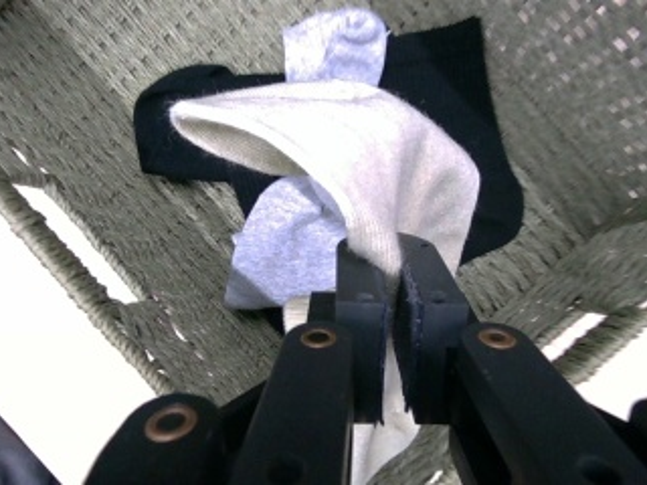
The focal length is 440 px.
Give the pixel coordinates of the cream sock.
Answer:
(368, 160)

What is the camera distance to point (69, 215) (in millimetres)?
236

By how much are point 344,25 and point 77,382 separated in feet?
0.993

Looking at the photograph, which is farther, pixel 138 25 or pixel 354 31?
pixel 138 25

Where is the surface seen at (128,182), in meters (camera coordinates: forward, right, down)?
(0.302, -0.131, -0.040)

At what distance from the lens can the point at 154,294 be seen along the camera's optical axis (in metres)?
0.246

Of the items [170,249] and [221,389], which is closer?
[221,389]

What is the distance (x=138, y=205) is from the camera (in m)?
0.303

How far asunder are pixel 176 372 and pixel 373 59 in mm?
210

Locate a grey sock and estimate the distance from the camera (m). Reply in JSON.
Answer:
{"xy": [290, 247], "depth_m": 0.264}

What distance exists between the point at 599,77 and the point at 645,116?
30mm

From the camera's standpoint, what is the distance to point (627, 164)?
246mm

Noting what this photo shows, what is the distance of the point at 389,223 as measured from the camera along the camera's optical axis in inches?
3.92

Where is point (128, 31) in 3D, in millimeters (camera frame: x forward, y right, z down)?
(300, -131, -142)

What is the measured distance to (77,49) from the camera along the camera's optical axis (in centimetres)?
30.2

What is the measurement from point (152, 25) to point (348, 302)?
29.5cm

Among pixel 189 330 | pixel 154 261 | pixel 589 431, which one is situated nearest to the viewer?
pixel 589 431

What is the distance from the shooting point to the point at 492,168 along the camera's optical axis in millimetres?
274

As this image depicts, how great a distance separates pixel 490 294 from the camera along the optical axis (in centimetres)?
28.4
